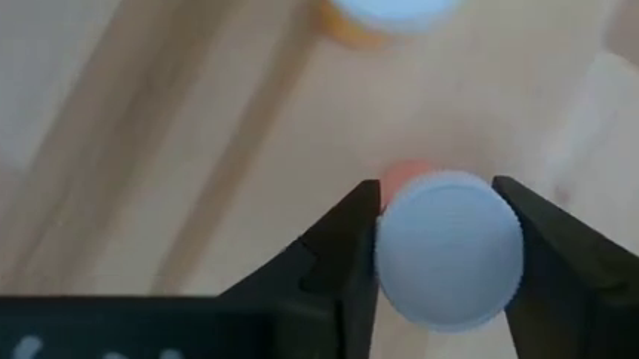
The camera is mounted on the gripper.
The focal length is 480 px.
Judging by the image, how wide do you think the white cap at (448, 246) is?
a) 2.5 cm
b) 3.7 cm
a
